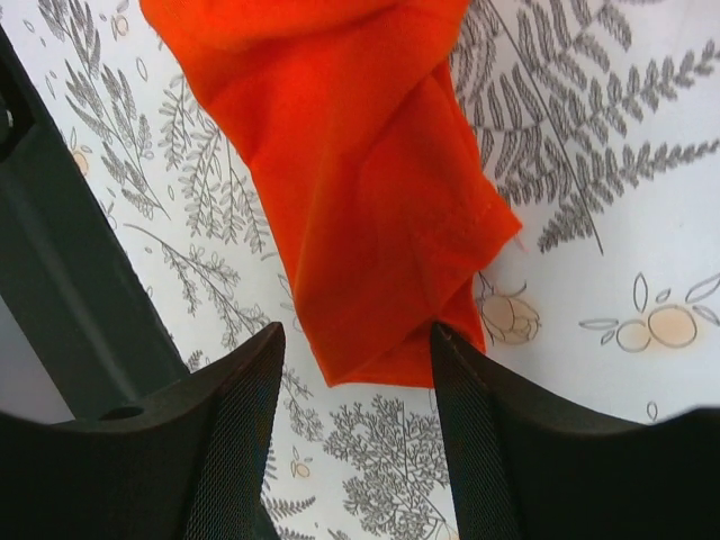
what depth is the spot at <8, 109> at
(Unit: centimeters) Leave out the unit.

20

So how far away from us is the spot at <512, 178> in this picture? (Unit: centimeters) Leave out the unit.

13

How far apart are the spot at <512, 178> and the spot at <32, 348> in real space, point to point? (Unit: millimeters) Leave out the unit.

299

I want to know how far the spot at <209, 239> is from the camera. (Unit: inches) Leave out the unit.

7

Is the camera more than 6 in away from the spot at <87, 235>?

yep

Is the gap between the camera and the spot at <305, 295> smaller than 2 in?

nope

